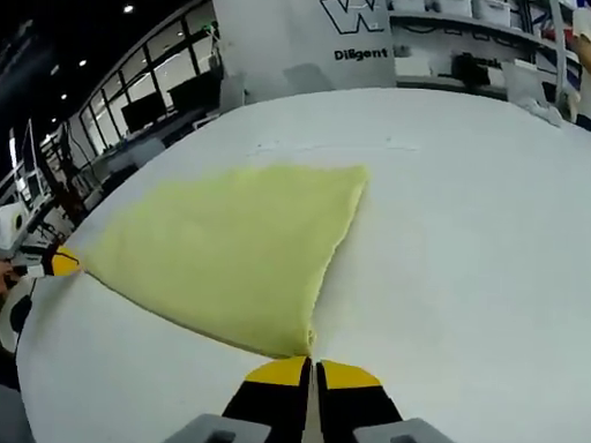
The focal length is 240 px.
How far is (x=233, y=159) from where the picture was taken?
1.316 ft

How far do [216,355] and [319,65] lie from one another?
2.65 metres

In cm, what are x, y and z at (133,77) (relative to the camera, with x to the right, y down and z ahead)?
(-302.8, -278.7, 320.3)

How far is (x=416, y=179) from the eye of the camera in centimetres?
23.0

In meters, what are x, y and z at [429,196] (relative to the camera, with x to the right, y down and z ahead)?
(0.125, -0.026, 0.203)

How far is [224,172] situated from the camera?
35.5 cm

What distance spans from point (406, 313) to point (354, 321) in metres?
0.03

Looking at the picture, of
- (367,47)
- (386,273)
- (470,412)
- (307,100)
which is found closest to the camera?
(470,412)

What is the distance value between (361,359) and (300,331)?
0.04 m

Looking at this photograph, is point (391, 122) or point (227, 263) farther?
point (391, 122)

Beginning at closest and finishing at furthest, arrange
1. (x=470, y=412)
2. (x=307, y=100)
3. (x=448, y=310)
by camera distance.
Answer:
1. (x=470, y=412)
2. (x=448, y=310)
3. (x=307, y=100)

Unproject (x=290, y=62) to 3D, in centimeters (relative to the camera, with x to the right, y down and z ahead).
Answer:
(-7.4, -164.8, 212.5)

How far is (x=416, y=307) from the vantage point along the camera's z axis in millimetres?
123

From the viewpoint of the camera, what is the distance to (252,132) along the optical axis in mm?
535

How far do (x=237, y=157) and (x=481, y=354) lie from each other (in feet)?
1.38

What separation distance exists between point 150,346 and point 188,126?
92.44 inches

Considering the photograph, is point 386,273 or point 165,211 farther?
point 165,211

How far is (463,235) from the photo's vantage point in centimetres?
15.5

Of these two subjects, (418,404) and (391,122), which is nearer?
(418,404)

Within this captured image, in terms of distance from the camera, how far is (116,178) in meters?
2.06

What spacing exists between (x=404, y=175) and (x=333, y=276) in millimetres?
151

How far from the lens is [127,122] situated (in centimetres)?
206.5

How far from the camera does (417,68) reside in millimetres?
1388
